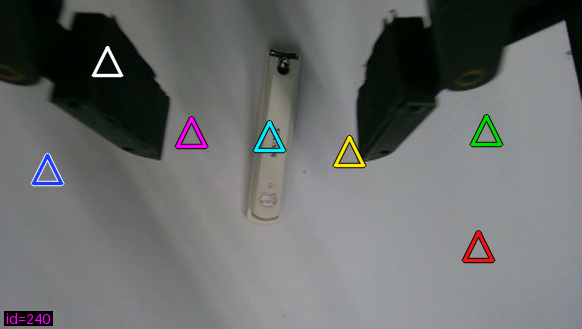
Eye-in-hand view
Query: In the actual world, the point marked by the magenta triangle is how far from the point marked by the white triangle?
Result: about 5.3 centimetres
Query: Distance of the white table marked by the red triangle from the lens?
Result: about 15.1 centimetres
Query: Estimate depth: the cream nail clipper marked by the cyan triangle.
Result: about 11.3 centimetres
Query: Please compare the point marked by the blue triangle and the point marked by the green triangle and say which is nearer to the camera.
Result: the point marked by the blue triangle
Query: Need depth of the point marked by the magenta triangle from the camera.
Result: about 12.1 centimetres
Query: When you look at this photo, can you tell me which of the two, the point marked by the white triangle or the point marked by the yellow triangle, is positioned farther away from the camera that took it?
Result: the point marked by the yellow triangle
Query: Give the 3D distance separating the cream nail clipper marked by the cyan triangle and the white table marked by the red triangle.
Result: about 12.2 centimetres
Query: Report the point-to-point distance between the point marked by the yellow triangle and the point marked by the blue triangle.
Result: about 12.3 centimetres
